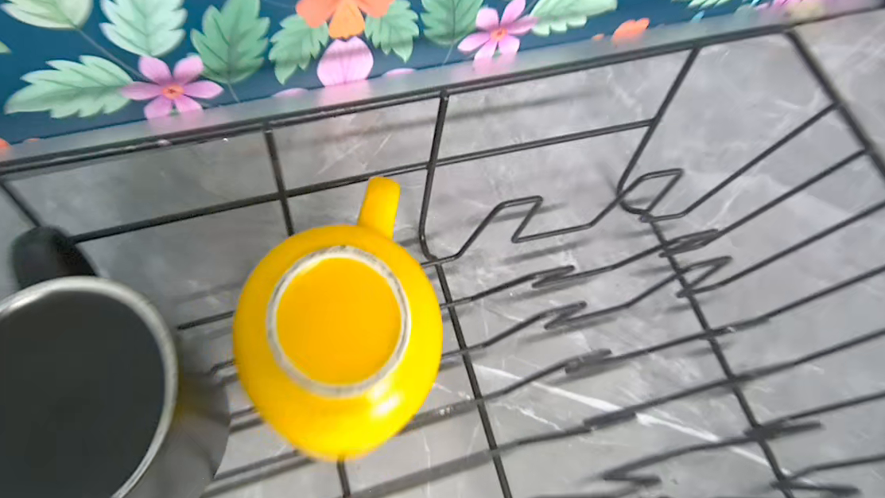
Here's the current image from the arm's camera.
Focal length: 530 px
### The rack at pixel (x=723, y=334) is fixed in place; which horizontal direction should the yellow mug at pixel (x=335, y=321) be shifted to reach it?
Right.

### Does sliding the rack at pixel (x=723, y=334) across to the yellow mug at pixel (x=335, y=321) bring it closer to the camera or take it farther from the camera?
Closer.

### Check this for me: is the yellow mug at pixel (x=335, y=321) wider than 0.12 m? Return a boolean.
False

